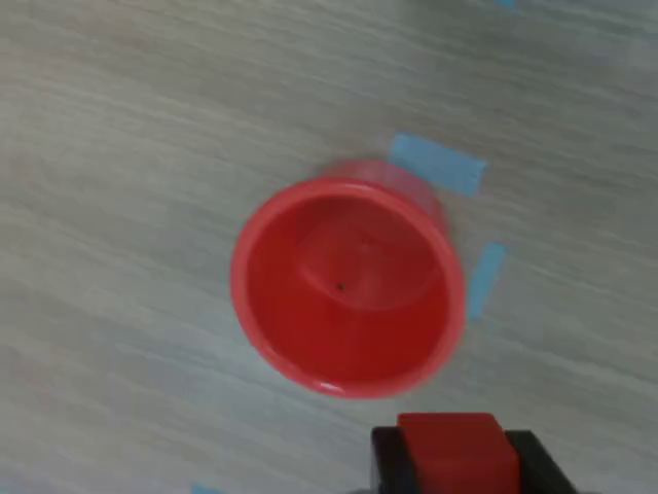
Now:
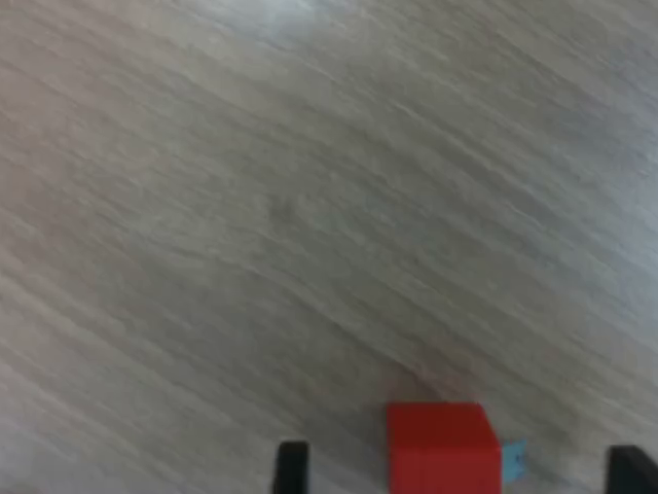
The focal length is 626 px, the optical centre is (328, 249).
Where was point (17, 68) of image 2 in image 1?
out of view
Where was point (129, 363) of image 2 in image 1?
out of view
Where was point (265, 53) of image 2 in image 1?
out of view
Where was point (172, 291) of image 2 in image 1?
out of view
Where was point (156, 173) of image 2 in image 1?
out of view
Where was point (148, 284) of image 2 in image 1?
out of view
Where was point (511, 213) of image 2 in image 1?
out of view
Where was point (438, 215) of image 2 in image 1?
out of view
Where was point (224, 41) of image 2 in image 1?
out of view
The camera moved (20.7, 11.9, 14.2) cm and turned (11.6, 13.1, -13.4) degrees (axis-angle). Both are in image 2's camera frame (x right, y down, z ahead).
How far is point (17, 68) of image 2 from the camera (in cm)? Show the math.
Match in image 1: out of view, so can't triangulate
Depth ≈ 16.0 cm
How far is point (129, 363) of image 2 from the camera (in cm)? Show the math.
Match in image 1: out of view, so can't triangulate
Depth ≈ 16.9 cm
